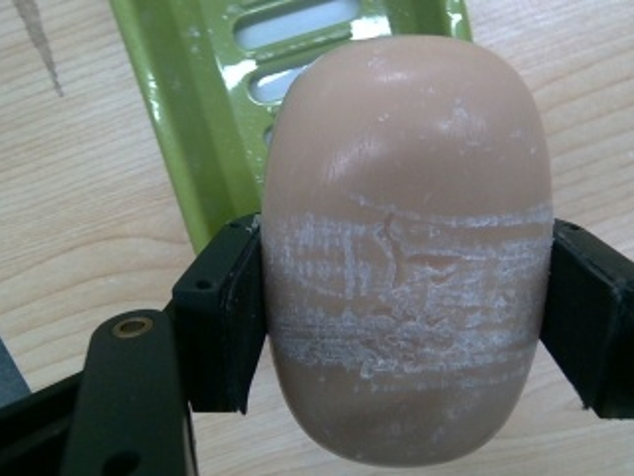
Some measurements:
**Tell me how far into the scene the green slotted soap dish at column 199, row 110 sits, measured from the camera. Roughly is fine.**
15 cm

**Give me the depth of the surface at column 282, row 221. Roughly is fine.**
8 cm

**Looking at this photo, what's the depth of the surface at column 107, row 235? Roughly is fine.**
18 cm

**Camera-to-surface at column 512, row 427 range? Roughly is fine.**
17 cm

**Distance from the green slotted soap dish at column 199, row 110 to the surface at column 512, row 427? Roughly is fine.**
17 cm

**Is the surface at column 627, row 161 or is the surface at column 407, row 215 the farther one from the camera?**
The surface at column 627, row 161

